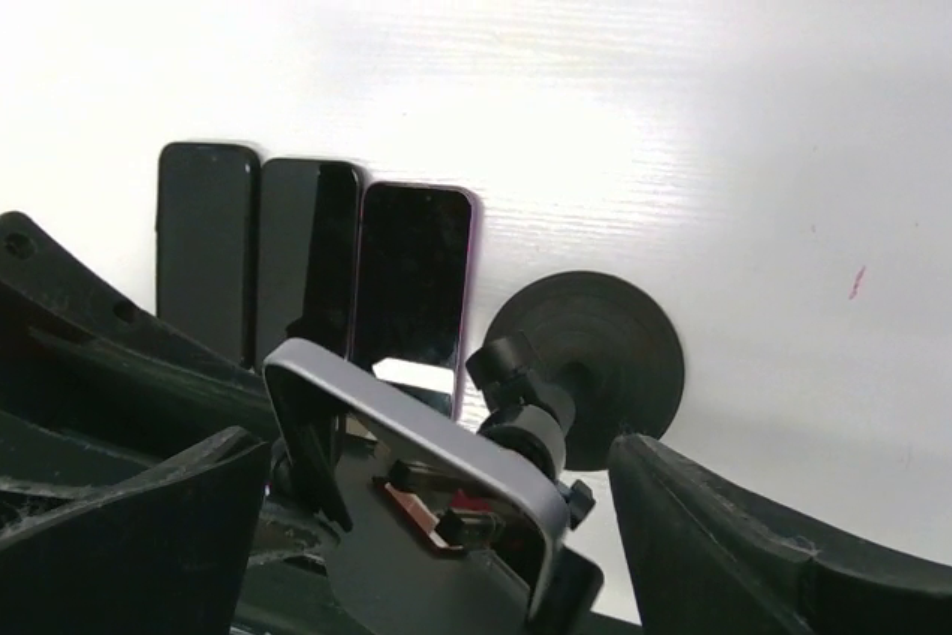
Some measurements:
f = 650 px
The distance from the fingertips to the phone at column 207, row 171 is 0.338 metres.
